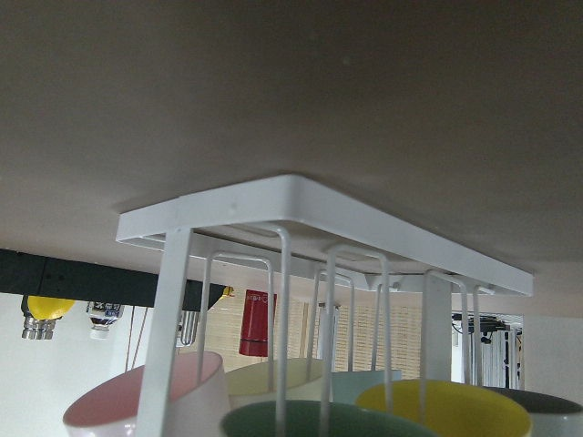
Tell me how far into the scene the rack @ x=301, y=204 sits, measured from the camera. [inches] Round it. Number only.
5
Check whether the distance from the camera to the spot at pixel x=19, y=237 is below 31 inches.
yes
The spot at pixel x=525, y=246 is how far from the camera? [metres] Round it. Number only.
0.20
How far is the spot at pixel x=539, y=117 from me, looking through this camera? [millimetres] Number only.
84
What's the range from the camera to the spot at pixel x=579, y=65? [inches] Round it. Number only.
3
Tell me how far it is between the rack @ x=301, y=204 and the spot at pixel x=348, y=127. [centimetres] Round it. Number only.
4
